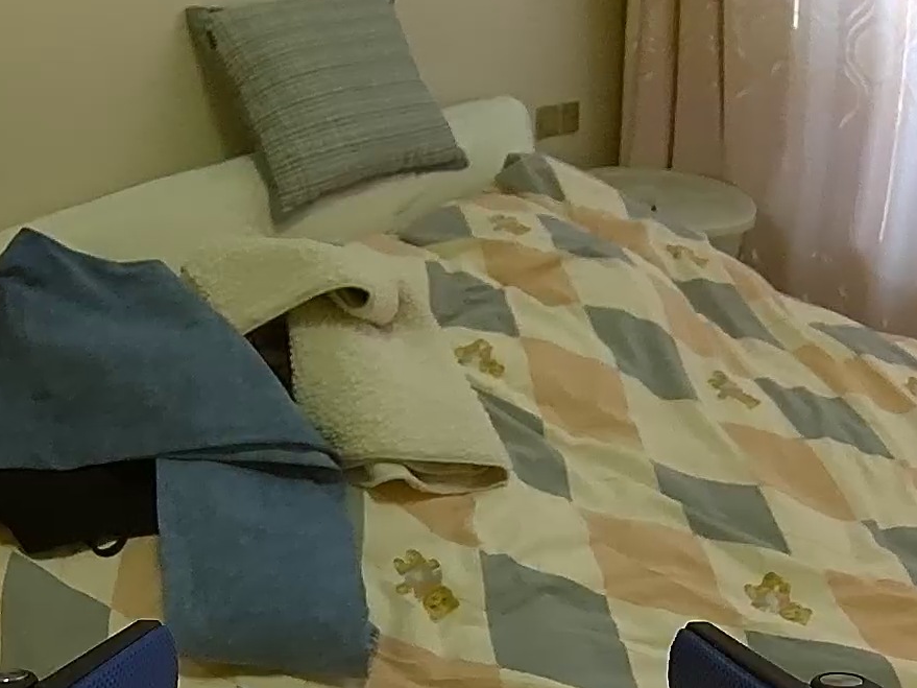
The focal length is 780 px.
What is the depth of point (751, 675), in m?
0.104
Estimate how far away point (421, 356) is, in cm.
86.1
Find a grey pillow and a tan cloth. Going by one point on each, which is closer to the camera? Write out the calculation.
Grey pillow: pixel (329, 91), depth ≈ 121.1 cm
Tan cloth: pixel (381, 383), depth ≈ 79.4 cm
Depths: 79.4 < 121.1
Closer to the camera: tan cloth
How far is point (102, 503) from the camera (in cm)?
72.2
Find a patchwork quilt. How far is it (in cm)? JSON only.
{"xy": [757, 464], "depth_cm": 88.6}
